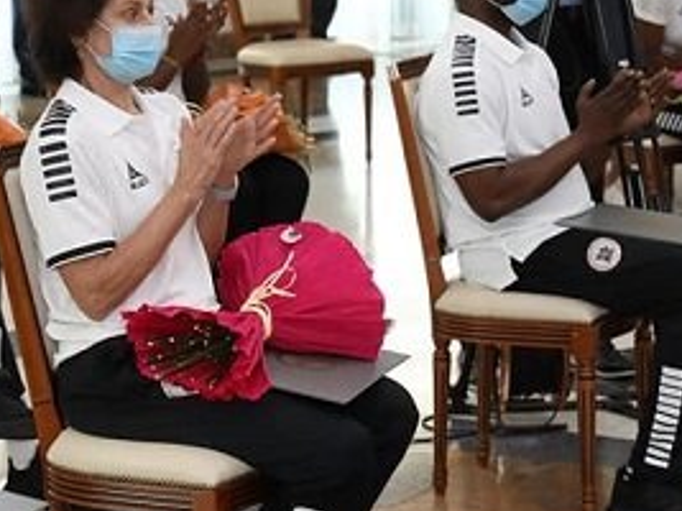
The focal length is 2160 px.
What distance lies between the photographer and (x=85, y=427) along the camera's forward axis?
370cm

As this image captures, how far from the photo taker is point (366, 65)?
886 centimetres

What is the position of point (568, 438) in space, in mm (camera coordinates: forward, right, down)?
(5260, 552, 443)

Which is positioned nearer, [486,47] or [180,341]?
[180,341]

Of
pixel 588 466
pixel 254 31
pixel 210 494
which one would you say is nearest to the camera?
pixel 210 494

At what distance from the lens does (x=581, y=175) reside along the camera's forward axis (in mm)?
4782

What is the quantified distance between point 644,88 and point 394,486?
107 cm

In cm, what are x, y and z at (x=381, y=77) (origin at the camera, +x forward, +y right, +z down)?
(1182, 22, -97)

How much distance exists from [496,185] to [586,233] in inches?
9.3

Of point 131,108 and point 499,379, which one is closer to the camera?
point 131,108

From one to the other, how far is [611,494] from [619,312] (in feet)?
1.35

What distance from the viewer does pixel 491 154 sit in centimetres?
456

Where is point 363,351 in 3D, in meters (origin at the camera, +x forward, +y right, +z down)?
(3.71, 0.04, 0.16)

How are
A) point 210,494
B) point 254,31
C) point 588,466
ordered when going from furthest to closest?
point 254,31
point 588,466
point 210,494

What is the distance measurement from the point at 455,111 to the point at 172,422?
1.25 meters

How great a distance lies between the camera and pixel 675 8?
6618 millimetres

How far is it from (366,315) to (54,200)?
0.56m

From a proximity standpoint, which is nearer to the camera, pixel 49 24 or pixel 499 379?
pixel 49 24

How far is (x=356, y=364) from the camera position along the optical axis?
3720 mm

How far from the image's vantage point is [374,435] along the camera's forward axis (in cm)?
375

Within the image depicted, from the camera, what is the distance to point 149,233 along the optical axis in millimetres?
3582

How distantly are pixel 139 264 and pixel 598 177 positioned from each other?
2132 millimetres

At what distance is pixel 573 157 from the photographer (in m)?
4.52
